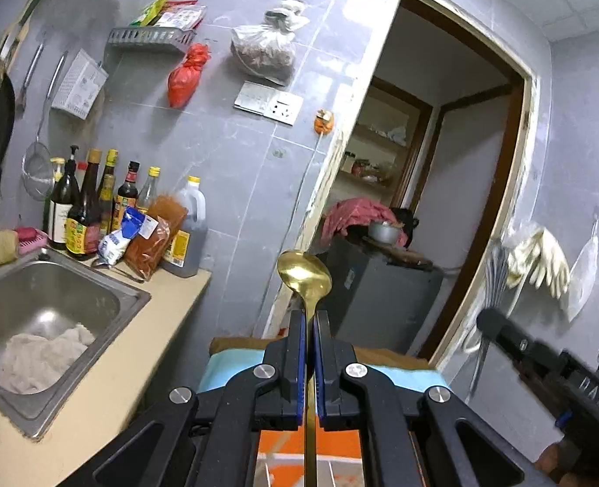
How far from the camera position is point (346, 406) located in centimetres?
6.8

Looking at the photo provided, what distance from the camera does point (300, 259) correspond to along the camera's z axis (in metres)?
0.139

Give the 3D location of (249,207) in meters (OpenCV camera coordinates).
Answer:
(-0.136, -0.099, 0.725)

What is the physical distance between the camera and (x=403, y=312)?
1283 millimetres

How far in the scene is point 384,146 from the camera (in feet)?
6.641

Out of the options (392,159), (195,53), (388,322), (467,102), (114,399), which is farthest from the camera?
(392,159)

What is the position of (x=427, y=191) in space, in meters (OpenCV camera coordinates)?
(0.917, -0.382, 1.756)

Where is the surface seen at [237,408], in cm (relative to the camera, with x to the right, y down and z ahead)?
(-1.7, 4.4, 6.1)

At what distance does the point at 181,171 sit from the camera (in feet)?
2.237

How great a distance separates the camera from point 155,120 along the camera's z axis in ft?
2.091

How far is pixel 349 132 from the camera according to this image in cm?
71.1

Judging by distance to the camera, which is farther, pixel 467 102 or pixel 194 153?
pixel 467 102

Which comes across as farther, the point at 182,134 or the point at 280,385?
the point at 182,134

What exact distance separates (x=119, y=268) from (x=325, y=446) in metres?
0.594

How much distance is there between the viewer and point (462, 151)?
141.7 centimetres

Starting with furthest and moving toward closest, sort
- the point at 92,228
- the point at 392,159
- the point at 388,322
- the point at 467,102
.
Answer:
the point at 392,159, the point at 467,102, the point at 388,322, the point at 92,228

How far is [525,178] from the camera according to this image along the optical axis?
764 mm

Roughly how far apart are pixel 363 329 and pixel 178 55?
1.374m

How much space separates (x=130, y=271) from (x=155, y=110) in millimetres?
457

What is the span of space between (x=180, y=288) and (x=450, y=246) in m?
1.367

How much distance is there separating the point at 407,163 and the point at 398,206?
1.188 ft

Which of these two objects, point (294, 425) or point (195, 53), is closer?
point (294, 425)
